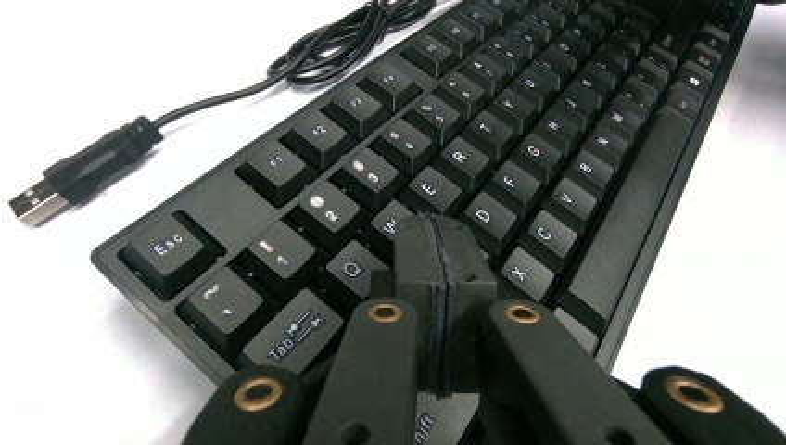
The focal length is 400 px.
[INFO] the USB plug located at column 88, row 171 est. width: 1.2 centimetres
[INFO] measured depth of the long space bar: 12.1 centimetres
